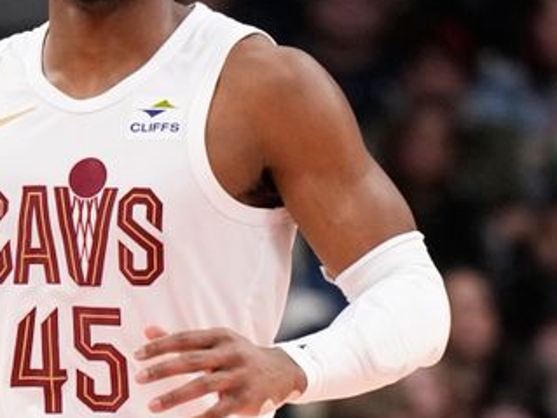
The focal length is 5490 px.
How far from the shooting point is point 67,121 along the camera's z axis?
9.44 meters

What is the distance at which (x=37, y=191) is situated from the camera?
9328 mm

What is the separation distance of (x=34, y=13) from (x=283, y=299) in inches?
581

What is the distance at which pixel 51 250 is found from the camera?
9.27m

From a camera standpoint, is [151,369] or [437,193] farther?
[437,193]

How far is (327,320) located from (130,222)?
9852mm

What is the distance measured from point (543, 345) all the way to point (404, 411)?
88cm

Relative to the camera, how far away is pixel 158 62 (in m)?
9.51

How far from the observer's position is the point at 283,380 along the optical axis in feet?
27.8

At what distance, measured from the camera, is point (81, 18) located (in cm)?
964

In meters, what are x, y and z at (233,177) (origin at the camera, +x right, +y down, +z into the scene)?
(-0.08, -0.05, 9.30)

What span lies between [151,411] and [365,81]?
12671 millimetres

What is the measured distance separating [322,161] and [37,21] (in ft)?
48.4

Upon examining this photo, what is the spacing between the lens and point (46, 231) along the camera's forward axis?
9282mm

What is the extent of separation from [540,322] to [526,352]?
0.73 ft

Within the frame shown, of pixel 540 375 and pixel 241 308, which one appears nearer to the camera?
pixel 241 308

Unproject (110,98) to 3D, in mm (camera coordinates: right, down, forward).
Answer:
(-288, -189, 9433)

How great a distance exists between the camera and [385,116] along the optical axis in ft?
69.1

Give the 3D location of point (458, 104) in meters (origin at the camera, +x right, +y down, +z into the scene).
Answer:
(0.69, -0.40, 21.05)

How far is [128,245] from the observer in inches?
362

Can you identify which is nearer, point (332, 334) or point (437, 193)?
point (332, 334)
